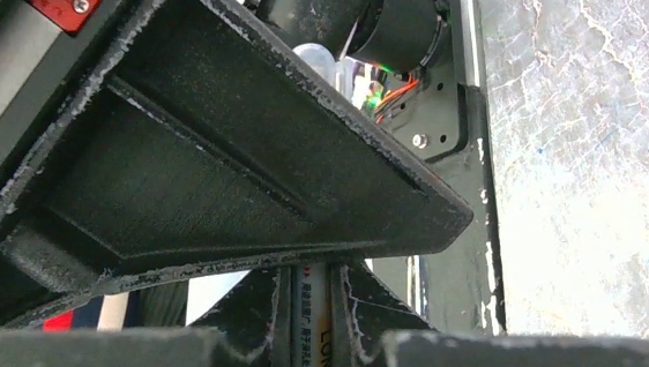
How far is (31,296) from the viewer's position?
9.9 cm

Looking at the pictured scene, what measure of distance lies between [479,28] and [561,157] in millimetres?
120

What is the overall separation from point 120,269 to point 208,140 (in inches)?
1.26

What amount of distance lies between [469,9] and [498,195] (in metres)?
0.14

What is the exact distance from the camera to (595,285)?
25.0 centimetres

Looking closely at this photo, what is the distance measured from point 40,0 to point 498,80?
298mm

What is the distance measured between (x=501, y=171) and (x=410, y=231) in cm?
21.8

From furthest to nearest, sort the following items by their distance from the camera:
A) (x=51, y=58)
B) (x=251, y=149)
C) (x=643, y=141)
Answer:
(x=643, y=141) → (x=251, y=149) → (x=51, y=58)

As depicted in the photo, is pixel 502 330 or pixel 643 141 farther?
pixel 502 330

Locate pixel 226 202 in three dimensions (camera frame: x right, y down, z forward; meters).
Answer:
(-0.020, 0.004, 0.104)

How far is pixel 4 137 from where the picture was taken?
0.08 metres

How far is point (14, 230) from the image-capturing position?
94mm

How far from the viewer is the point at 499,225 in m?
0.31

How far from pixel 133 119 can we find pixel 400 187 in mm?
57

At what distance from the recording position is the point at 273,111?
98mm

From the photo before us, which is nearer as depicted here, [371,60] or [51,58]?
[51,58]

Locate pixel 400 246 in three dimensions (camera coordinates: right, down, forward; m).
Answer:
(0.017, 0.014, 0.115)

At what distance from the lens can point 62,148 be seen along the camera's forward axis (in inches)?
3.46

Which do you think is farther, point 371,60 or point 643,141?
point 371,60

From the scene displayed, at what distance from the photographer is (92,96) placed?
3.32 inches

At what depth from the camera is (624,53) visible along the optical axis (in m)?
0.26

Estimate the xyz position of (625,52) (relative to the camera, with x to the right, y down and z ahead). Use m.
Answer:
(0.156, -0.068, 0.257)

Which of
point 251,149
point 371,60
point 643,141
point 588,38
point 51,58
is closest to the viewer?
point 51,58
